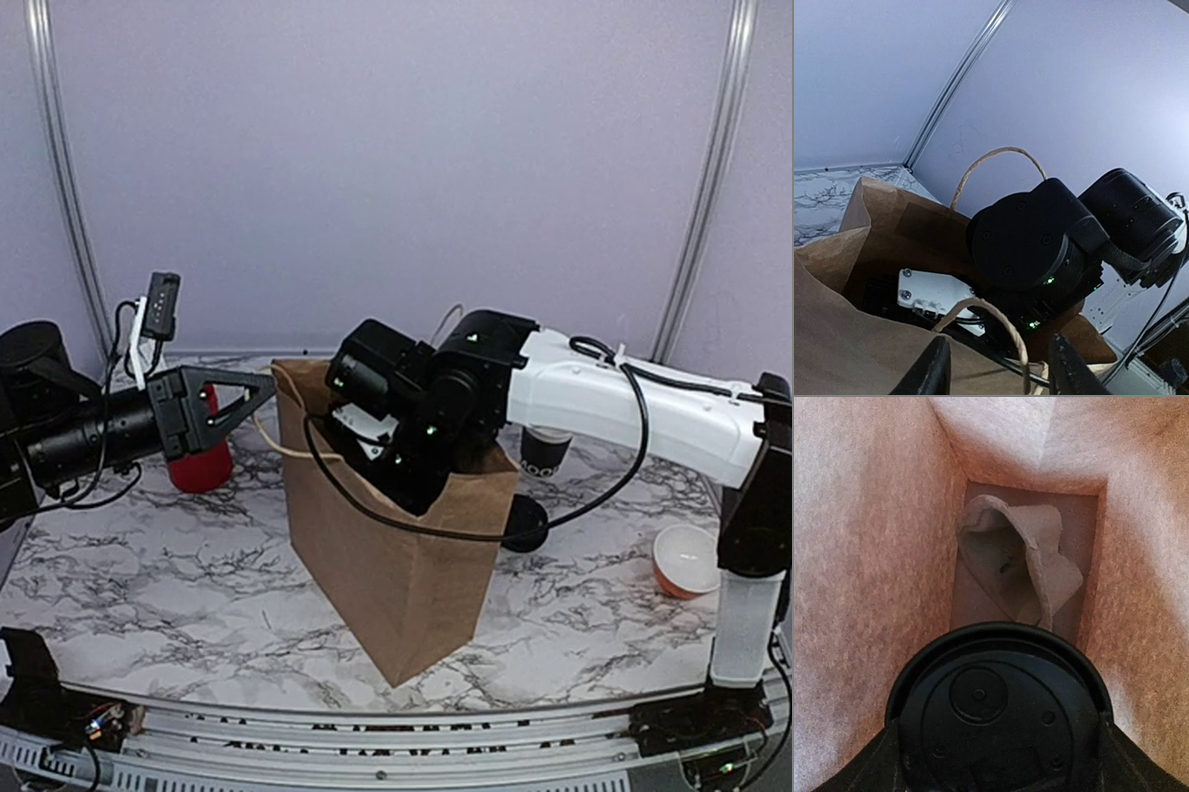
The black round lid at [997, 715] has a depth from the camera of 0.08 m.
In this image, the depth of the point at [1062, 777] is roughly 0.08 m.
In camera coordinates, the point at [1010, 651] has a depth of 0.09 m.
Measured from the camera, the point at [1015, 693] is 0.09 m away.
The point at [1092, 545] lies at roughly 0.23 m from the camera.
Relative to the camera, the point at [1033, 737] sits at a depth of 0.08 m.
Along the camera's viewing axis, the point at [967, 665] is 0.09 m out.
